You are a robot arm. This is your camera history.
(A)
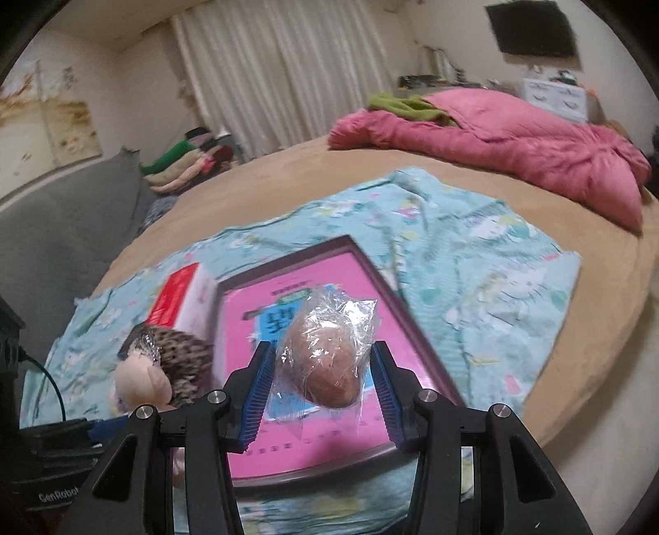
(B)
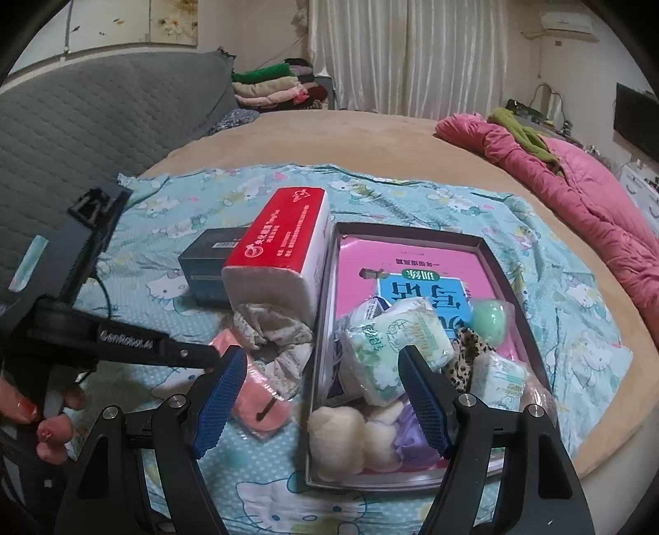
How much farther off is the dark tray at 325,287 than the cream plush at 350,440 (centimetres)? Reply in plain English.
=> The additional distance from the camera to the dark tray at 325,287, beyond the cream plush at 350,440, is 12.4 cm.
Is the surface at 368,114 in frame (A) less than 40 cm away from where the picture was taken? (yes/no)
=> no
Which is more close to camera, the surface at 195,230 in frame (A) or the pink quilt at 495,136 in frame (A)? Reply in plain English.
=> Comparing how far the surface at 195,230 in frame (A) and the pink quilt at 495,136 in frame (A) are from the camera, the nearer is the pink quilt at 495,136 in frame (A).
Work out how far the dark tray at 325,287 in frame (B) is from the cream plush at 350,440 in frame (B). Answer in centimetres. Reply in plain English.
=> The estimated distance from the cream plush at 350,440 in frame (B) to the dark tray at 325,287 in frame (B) is 15.4 cm.
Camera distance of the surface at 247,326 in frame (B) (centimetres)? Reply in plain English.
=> The surface at 247,326 in frame (B) appears at a camera distance of 21.4 cm.
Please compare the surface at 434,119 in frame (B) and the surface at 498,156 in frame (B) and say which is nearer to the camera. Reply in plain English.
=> The nearer to the camera, of the surface at 434,119 in frame (B) and the surface at 498,156 in frame (B), is the surface at 498,156 in frame (B).
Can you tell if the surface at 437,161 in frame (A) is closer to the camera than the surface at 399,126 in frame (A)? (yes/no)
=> yes
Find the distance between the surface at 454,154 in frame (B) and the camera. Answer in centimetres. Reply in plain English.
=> Seen from the camera, the surface at 454,154 in frame (B) lies at a depth of 76.0 cm.
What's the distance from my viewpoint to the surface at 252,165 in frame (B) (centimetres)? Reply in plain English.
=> The surface at 252,165 in frame (B) lies at roughly 60.8 cm from the camera.
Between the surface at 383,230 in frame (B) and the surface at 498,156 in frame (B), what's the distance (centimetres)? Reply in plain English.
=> The 3D distance between the surface at 383,230 in frame (B) and the surface at 498,156 in frame (B) comes to 76.4 cm.
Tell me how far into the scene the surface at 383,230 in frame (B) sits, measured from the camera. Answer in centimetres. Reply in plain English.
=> The camera's distance to the surface at 383,230 in frame (B) comes out to 33.7 cm.
